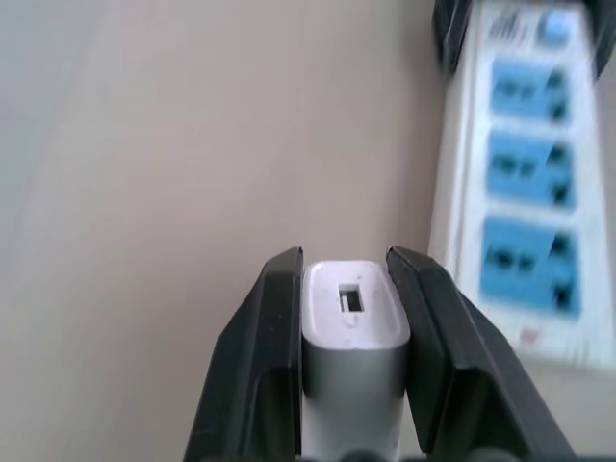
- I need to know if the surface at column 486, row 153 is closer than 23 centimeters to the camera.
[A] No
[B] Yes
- [B]
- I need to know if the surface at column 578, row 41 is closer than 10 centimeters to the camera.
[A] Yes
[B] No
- [B]
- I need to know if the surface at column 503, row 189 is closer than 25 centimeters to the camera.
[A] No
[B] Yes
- [B]
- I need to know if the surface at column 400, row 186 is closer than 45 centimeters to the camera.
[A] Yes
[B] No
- [A]
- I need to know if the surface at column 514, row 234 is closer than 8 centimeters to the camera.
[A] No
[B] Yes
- [A]
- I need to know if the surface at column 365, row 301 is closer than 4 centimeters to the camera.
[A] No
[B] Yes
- [A]
